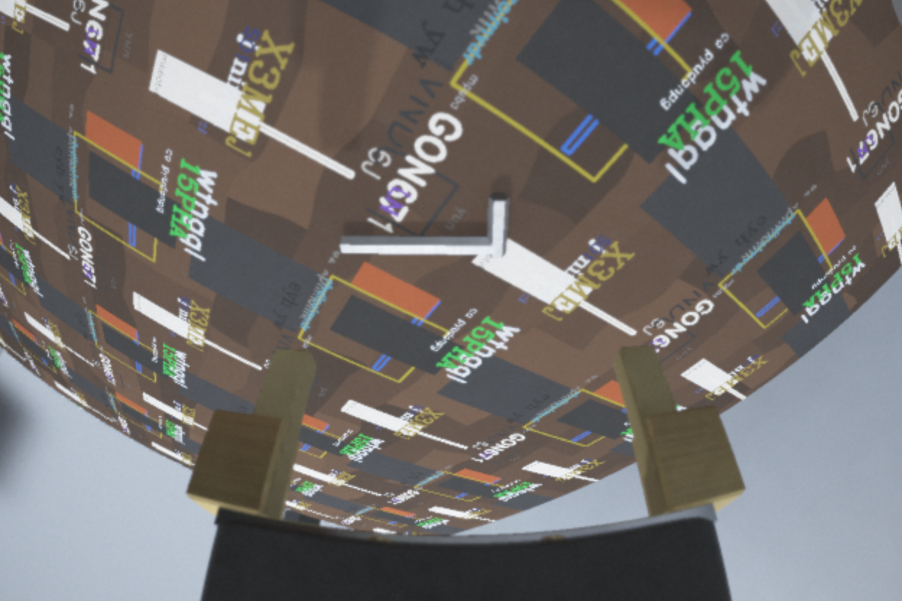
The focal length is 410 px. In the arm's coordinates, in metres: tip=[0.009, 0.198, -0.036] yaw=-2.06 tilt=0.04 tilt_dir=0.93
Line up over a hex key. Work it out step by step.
Hex key: at (441, 241)
Where the gripper would land: (468, 264)
Gap right in the picture ≈ -0.010 m
Gap up in the picture ≈ 0.015 m
Picture right, in the arm's axes = (cos(yaw), sin(yaw)) = (cos(-2.06), sin(-2.06)) = (-0.470, -0.883)
Picture up, in the arm's axes = (-sin(yaw), cos(yaw)) = (0.883, -0.470)
Move = gap right × picture right + gap up × picture up = -0.010 × (-0.470, -0.883) + 0.015 × (0.883, -0.470) = (0.018, 0.002) m
New position = tip + move = (0.009, 0.198) + (0.018, 0.002) = (0.027, 0.200) m
Length of the move = √(0.018² + 0.002²) = 0.018 m
Lined up before moving (within 0.02 m)? 0.018 < 0.02, so yes
